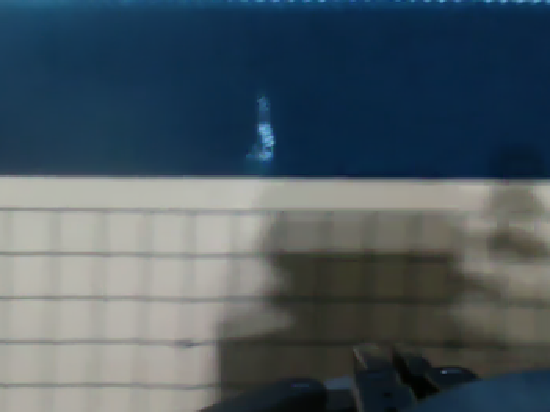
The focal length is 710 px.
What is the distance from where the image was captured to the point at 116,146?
0.368m

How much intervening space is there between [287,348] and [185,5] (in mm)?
188

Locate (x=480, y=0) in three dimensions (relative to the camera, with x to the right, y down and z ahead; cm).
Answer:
(10.8, -10.8, 37.4)

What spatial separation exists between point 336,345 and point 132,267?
0.377 ft

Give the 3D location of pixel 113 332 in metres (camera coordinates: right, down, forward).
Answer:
(-0.084, 0.066, 0.370)

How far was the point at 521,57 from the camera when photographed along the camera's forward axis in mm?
376

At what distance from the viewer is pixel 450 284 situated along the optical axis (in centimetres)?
37.8

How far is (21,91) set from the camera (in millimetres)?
365

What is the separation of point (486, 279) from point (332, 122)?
0.383 feet

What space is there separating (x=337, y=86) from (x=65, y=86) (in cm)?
14.2

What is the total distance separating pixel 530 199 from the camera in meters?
0.378

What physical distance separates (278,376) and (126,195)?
4.90 inches

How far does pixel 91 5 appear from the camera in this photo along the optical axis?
36.5 centimetres

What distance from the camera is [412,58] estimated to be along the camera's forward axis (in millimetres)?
373

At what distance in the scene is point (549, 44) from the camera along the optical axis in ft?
1.234

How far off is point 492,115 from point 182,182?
16.8 cm

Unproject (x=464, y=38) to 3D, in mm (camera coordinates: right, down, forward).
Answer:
(100, -88, 374)

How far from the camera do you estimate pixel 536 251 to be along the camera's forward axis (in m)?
0.380
